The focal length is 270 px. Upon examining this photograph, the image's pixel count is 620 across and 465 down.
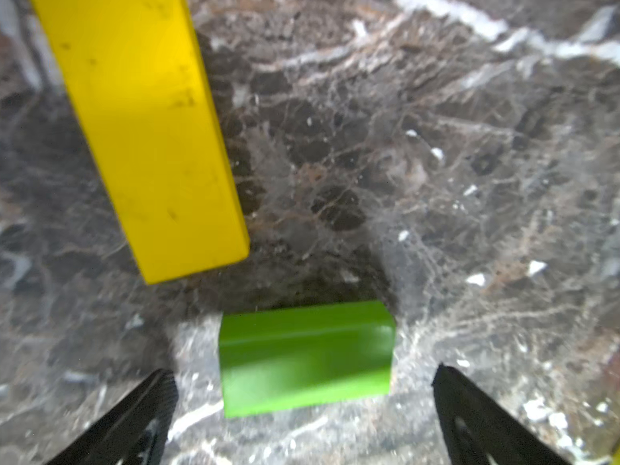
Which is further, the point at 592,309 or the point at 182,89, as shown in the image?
the point at 592,309

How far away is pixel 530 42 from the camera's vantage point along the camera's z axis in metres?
0.089

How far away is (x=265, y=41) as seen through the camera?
74 millimetres

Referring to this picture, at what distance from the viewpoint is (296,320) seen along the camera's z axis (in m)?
0.088

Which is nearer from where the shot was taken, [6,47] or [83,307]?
[6,47]

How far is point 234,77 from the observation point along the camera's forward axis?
7.5 cm

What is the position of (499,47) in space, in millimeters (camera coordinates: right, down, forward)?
(61, -56, 88)

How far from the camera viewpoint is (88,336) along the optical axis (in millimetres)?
89

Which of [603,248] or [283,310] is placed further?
[603,248]

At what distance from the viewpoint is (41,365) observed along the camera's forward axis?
0.089 metres

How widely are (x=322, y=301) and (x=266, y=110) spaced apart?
0.065 m

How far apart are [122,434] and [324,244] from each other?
75 millimetres

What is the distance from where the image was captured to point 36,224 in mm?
76

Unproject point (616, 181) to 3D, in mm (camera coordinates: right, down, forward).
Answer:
(123, -20, 112)

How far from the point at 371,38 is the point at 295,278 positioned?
75mm

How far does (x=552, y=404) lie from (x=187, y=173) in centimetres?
20.5

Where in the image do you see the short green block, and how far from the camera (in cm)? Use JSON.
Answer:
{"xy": [306, 358], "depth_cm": 8.5}

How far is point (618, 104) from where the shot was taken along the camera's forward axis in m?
0.102
